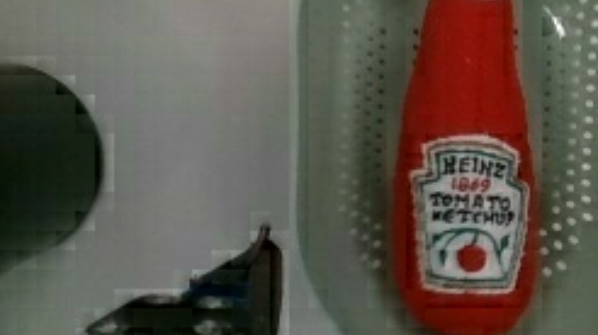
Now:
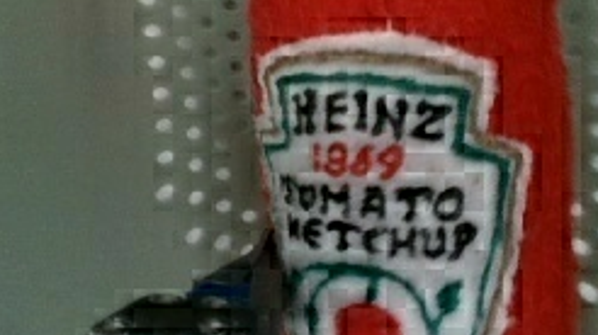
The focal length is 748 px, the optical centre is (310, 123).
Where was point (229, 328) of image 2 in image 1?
on the gripper
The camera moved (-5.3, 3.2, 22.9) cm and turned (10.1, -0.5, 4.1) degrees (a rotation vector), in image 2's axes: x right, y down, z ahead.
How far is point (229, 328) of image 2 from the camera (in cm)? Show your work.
Same point in image 1: it moves with the camera, so can't triangulate
Depth: about 11.3 cm
